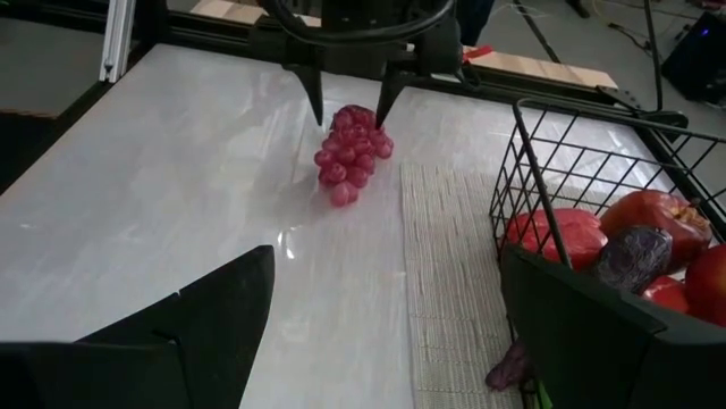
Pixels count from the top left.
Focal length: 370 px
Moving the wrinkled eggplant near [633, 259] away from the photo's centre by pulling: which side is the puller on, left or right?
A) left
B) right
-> B) right
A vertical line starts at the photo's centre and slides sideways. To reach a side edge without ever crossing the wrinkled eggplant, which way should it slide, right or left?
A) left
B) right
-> A) left
